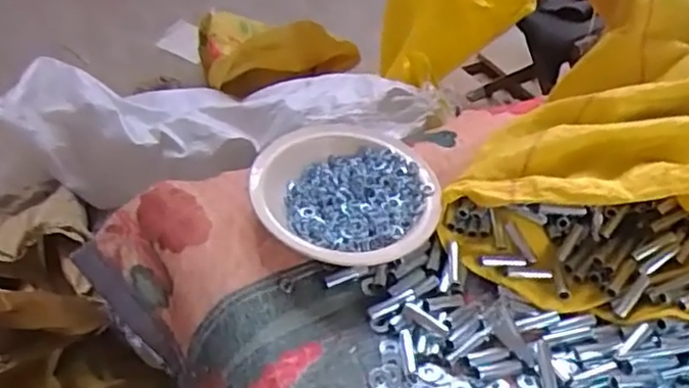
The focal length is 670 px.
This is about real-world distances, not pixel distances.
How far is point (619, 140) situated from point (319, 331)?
320 millimetres

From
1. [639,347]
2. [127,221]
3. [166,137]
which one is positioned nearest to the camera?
[639,347]

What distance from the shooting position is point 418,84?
39.46 inches

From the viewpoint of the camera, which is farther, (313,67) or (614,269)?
(313,67)

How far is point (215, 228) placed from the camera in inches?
23.32

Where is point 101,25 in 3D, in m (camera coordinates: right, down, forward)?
(-0.504, -0.350, 1.381)

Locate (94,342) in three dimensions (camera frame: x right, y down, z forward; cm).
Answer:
(-36.0, 21.4, 95.8)

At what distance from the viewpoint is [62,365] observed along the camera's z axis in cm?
93.0

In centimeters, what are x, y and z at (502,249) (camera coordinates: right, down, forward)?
(14.6, 5.1, 61.2)

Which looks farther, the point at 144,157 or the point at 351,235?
the point at 144,157

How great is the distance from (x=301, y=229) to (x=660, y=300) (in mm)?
311

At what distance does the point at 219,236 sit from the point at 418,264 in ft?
0.58

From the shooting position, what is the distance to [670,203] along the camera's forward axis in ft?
1.99

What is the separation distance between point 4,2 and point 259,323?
1.11 meters

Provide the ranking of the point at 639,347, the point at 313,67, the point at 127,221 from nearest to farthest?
1. the point at 639,347
2. the point at 127,221
3. the point at 313,67

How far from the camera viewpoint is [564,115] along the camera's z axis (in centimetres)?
64.1

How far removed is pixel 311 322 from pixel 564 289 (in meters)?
0.23

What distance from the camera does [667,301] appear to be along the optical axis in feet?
1.83

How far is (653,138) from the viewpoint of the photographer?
1.972 feet

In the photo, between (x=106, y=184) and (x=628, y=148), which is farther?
(x=106, y=184)

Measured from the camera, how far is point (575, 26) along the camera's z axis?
4.042ft

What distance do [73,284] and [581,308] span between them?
1.815 feet

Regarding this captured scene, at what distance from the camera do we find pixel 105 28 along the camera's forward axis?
4.551 ft
